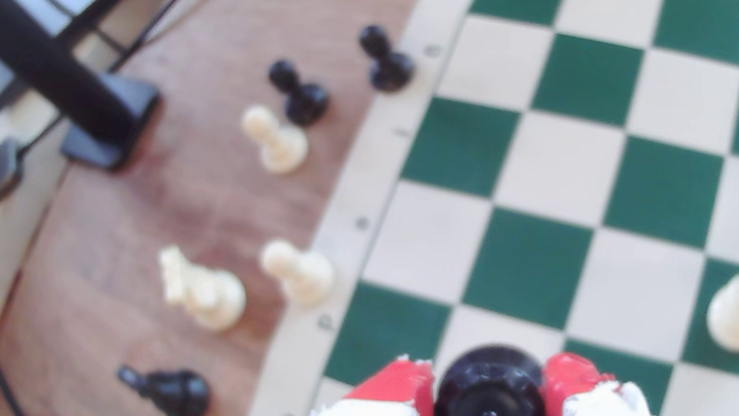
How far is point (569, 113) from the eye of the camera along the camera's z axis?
244 mm

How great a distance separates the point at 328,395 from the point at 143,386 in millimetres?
63

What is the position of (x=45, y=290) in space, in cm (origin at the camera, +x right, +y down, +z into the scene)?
(-15.2, 3.6, 29.6)

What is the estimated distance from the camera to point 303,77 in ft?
0.95

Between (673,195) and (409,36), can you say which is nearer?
(673,195)

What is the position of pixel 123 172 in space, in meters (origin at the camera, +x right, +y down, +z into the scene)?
(-0.111, -0.017, 0.303)

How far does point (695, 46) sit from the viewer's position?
23.8cm

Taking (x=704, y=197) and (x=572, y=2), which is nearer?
(x=704, y=197)

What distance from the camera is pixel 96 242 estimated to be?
294 mm

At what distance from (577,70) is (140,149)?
0.19 metres

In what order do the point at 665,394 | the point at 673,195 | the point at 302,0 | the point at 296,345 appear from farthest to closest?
the point at 302,0, the point at 296,345, the point at 673,195, the point at 665,394

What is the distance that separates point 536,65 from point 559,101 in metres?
0.02

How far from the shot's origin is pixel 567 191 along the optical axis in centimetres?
23.3

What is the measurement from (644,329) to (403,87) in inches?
4.93

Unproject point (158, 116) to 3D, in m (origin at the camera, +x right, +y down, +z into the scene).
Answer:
(-0.097, -0.041, 0.309)

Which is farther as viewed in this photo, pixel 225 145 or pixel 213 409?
pixel 225 145

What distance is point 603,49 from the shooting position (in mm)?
249

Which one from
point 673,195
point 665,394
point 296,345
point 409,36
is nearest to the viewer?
point 665,394

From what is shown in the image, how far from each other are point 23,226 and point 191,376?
0.15 m

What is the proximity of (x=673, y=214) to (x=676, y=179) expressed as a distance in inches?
0.50

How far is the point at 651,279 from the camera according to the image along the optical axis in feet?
0.69

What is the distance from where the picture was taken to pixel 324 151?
10.64 inches

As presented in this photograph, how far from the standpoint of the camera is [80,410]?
10.41 inches
